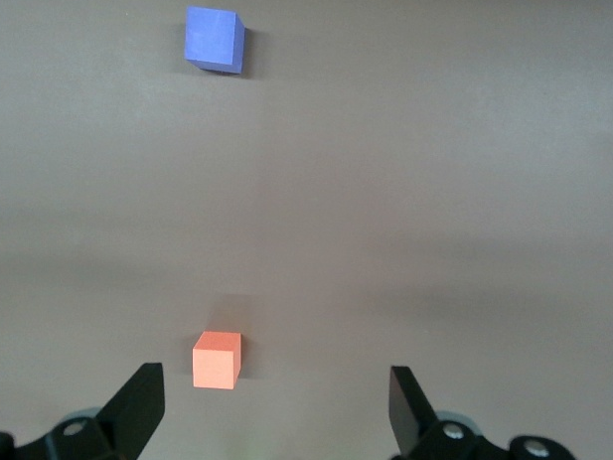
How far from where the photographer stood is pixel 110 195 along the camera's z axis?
0.570m

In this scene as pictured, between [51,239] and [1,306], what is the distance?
5.79 inches

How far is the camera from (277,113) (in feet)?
1.781

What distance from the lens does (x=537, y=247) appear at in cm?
57.9

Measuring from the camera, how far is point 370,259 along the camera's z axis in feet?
1.927

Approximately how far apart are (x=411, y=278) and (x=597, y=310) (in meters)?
0.301

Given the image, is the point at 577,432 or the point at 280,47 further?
the point at 577,432

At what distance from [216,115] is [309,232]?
21.6 cm

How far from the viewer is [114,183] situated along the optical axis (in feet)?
1.859

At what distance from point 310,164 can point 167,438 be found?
0.533 meters

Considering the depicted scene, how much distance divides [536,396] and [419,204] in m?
0.390

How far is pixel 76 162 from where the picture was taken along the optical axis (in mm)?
560

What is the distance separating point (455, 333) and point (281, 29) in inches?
20.59

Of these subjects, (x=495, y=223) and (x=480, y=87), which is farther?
(x=495, y=223)

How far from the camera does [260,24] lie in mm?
518

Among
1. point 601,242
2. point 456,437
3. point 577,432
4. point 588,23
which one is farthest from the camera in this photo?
point 577,432

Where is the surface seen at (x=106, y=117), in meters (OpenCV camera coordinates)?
(-0.286, -0.160, 0.546)

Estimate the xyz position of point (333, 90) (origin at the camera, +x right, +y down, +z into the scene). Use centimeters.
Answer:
(3.7, -19.3, 53.6)

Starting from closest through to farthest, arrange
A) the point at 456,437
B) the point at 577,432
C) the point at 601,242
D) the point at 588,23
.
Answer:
the point at 456,437 < the point at 588,23 < the point at 601,242 < the point at 577,432

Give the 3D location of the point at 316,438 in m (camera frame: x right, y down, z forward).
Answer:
(0.017, 0.361, 0.659)

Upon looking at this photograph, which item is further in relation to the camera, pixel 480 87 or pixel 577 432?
pixel 577 432

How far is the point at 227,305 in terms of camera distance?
0.607 metres

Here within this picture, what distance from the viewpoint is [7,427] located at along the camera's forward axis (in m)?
0.658
